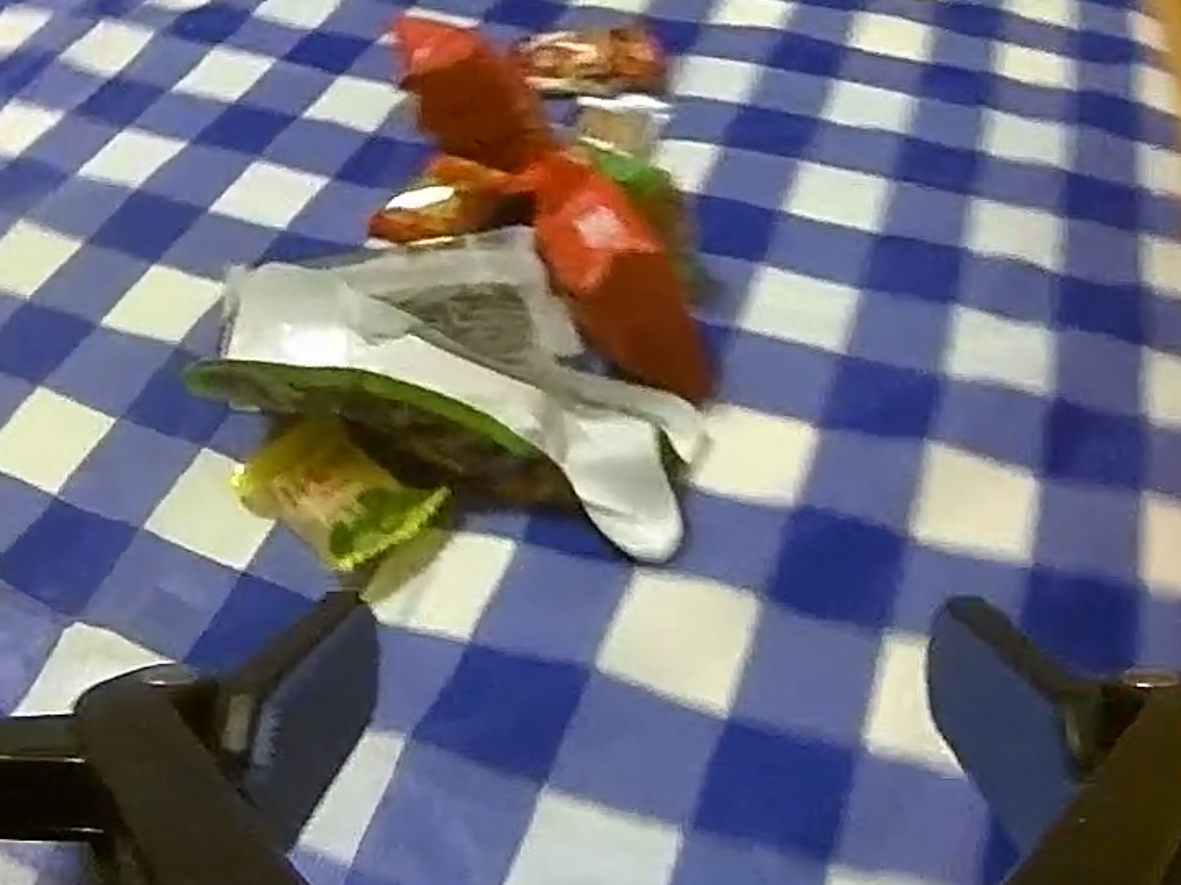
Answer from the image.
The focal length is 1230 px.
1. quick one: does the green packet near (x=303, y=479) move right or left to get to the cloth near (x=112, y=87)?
Left.
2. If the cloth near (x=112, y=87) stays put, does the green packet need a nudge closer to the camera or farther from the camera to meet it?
Farther.
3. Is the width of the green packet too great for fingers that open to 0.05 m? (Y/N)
N.
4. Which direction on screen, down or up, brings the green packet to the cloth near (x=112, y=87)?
Up.
